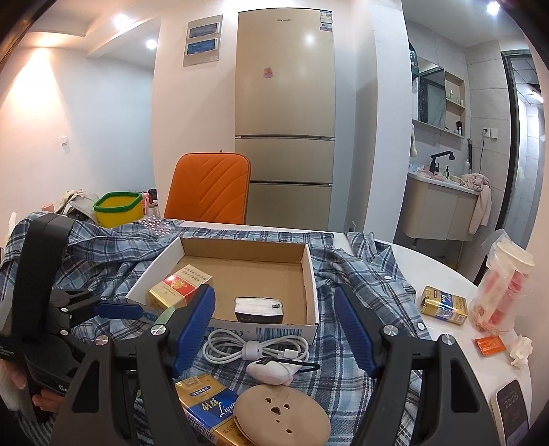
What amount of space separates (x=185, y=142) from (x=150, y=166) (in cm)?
192.4

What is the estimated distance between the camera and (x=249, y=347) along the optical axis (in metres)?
0.19

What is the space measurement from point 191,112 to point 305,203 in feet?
3.92

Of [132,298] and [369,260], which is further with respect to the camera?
[369,260]

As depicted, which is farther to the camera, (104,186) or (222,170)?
(104,186)

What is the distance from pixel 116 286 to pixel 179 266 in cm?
12.5

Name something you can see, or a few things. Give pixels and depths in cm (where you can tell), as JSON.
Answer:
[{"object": "bagged cup", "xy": [506, 285]}, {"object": "blue-gold pack", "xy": [209, 402], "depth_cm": 12.1}, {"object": "box", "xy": [309, 275], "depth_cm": 29.3}, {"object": "coiled white cable", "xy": [254, 347]}, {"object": "gold pack", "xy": [444, 304], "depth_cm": 22.5}, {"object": "phone", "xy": [511, 409]}]

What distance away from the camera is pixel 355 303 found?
0.309 feet

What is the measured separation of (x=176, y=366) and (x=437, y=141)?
2033 mm

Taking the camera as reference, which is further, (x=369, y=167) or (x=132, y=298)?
(x=369, y=167)

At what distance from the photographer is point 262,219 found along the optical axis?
1.20m

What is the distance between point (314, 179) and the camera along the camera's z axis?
1.09 metres

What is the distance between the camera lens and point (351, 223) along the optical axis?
4.991ft

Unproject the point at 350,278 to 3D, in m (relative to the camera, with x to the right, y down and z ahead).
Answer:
(0.110, 0.080, 0.289)

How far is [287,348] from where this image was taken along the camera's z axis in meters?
0.20

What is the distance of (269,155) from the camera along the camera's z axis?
1.06 m

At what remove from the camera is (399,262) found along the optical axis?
0.38 meters

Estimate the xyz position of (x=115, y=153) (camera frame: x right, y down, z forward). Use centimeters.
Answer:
(-222.6, -100.1, 225.1)
